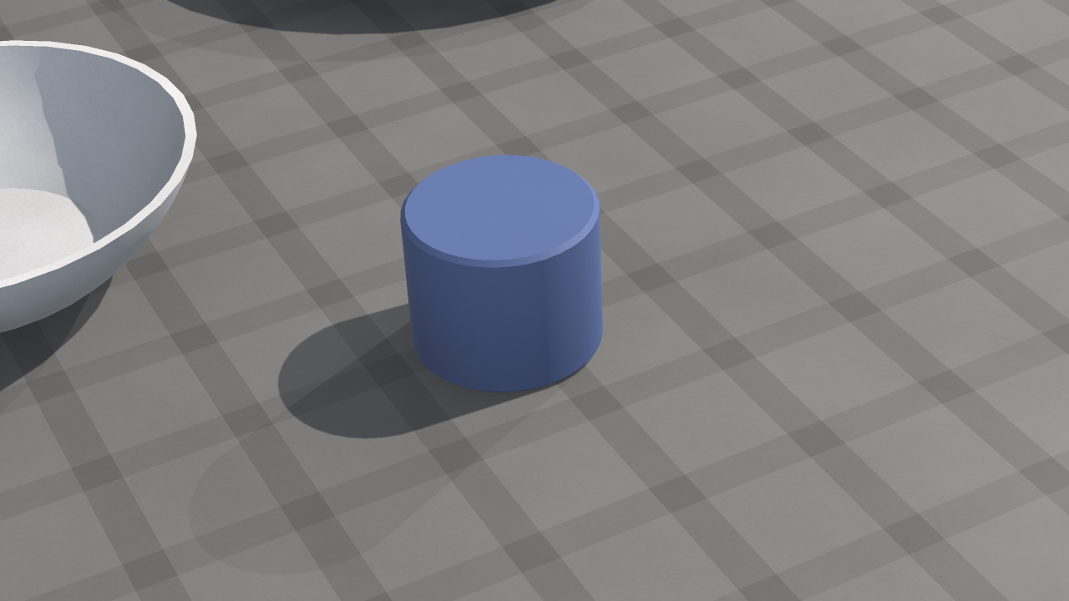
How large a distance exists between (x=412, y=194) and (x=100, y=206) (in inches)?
4.42

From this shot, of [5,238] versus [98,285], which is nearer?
[98,285]

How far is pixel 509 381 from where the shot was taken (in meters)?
0.49

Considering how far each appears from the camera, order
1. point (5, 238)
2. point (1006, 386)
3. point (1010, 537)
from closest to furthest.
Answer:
1. point (1010, 537)
2. point (1006, 386)
3. point (5, 238)

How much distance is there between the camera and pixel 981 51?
24.25 inches

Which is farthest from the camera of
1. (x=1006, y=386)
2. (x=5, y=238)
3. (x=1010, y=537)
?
(x=5, y=238)

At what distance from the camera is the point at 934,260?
1.729 feet

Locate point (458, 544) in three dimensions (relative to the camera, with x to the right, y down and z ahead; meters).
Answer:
(-0.017, 0.055, 0.446)

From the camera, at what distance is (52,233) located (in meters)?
0.55

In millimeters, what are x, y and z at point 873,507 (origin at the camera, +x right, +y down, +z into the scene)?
(77, 47, 450)

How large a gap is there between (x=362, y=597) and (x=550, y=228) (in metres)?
0.10

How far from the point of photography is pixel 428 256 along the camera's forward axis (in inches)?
18.57

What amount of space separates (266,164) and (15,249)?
79 millimetres

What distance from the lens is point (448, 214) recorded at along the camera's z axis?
48.2 cm

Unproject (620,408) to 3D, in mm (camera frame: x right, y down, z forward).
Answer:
(21, 26, 483)

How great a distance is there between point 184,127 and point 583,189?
4.55 inches

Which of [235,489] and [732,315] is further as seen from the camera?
[732,315]

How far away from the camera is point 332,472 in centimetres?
46.8

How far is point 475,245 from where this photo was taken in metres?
0.47

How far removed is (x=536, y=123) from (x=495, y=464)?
0.16 m

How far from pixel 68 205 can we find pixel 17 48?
51 mm

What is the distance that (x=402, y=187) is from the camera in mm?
567
